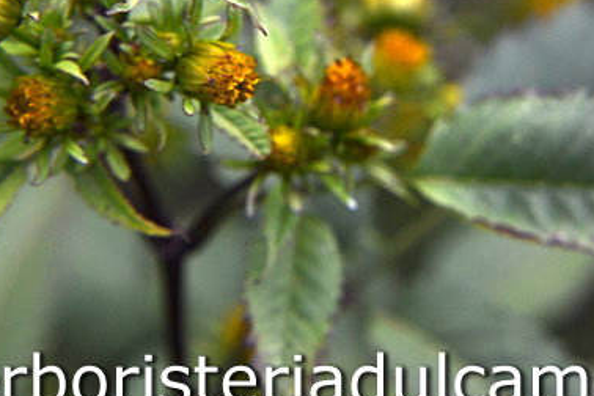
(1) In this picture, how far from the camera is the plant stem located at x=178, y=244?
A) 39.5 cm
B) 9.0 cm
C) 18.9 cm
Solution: C) 18.9 cm
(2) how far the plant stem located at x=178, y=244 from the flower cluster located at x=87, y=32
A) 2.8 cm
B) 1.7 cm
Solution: A) 2.8 cm
